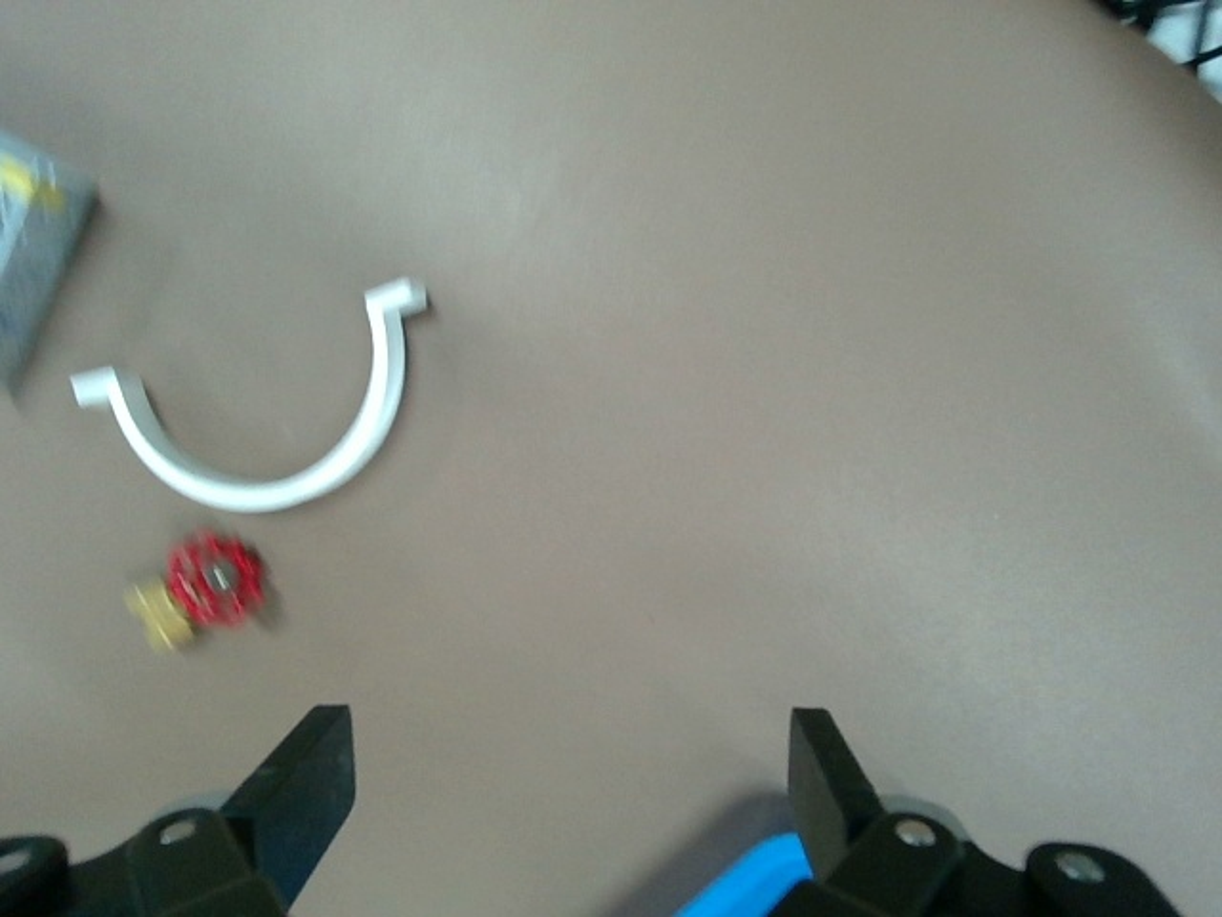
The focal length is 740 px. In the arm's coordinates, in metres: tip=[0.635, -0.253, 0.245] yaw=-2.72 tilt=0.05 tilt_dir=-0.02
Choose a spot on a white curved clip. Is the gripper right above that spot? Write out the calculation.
White curved clip: at (104, 386)
Going straight down, the gripper lands at: (619, 548)
Error right in the picture: about -0.277 m
Error up in the picture: about 0.096 m
Picture right, in the arm's axes = (cos(yaw), sin(yaw)) = (cos(-2.72), sin(-2.72)) = (-0.912, -0.409)
Picture up, in the arm's axes = (-sin(yaw), cos(yaw)) = (0.409, -0.912)
Move = error right * picture right + error up * picture up = -0.277 * (-0.912, -0.409) + 0.096 * (0.409, -0.912) = (0.292, 0.026) m
Goal = tip + move = (0.635, -0.253) + (0.292, 0.026) = (0.927, -0.227) m
Distance to move = sqrt(0.292^2 + 0.026^2) = 0.293 m
Lined up (within 0.02 m)? 0.293 >= 0.02, so no
